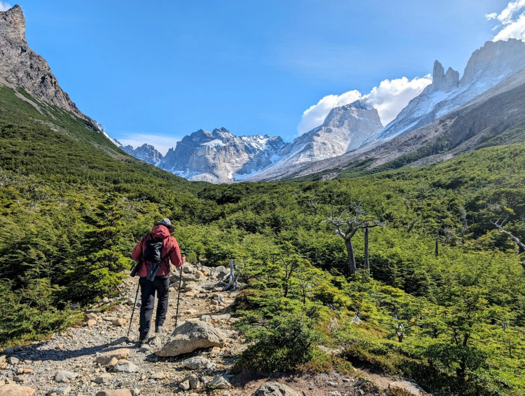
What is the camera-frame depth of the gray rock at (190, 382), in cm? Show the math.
Opposite edges: (181, 382), (200, 382)
Physical size across the line of sight: about 30.1 cm
Size in pixels = 200 - 181 = 19 px
Focal length: about 260 px
Distance from the camera = focal length * physical size / size in pixels = 260 * 30.1 / 19 = 411.9 cm
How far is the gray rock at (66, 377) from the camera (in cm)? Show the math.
Opposite edges: (53, 377), (76, 375)
Physical size across the line of sight: about 37.5 cm
Size in pixels = sqrt((76 - 53)^2 + (377 - 375)^2) = 23 px
Distance from the camera = focal length * physical size / size in pixels = 260 * 37.5 / 23 = 423.9 cm
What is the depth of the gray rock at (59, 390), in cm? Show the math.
Opposite edges: (47, 393), (71, 389)
Physical size across the line of sight: about 35.8 cm
Size in pixels = sqrt((71 - 47)^2 + (393 - 389)^2) = 24 px
Distance from the camera = focal length * physical size / size in pixels = 260 * 35.8 / 24 = 387.8 cm
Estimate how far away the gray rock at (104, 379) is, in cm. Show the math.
Opposite edges: (95, 378), (112, 379)
Physical size across the line of sight: about 27.2 cm
Size in pixels = sqrt((112 - 95)^2 + (379 - 378)^2) = 17 px
Distance from the camera = focal length * physical size / size in pixels = 260 * 27.2 / 17 = 416.0 cm
